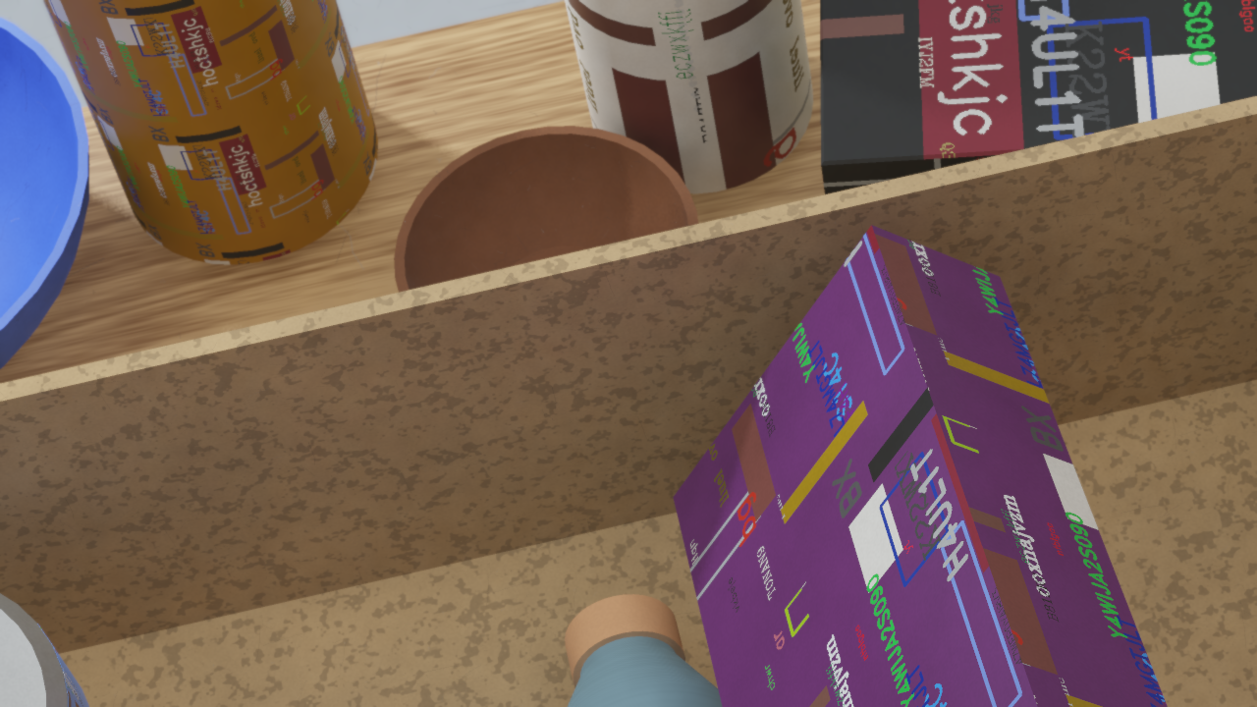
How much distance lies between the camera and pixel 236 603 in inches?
33.90

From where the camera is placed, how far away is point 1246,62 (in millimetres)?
811

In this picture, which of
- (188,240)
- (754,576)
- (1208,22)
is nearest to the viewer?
(754,576)

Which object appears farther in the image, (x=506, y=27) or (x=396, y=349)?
(x=506, y=27)

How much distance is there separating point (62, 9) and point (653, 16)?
0.162 m

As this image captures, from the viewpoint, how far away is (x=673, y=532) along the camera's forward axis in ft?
2.825

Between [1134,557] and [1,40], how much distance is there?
373mm

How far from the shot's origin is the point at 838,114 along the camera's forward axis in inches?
32.26

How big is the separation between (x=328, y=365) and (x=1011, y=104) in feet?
0.625

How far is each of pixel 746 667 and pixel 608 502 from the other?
5.34 inches

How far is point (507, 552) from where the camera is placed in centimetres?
86.5

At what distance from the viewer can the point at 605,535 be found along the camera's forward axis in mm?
864

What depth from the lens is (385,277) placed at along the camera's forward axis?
3.052 ft

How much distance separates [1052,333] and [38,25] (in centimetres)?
124.0

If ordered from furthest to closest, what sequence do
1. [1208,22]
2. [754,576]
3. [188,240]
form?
[188,240], [1208,22], [754,576]

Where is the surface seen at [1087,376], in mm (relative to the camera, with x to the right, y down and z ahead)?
(125, 6, 848)

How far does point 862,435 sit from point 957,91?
140mm

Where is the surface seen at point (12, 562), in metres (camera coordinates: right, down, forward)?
(-0.163, 0.055, 0.826)

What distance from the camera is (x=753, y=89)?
0.895 metres

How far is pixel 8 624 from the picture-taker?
745mm

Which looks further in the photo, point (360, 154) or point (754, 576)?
point (360, 154)

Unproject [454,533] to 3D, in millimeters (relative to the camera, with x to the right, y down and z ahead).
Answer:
(-48, 49, 853)
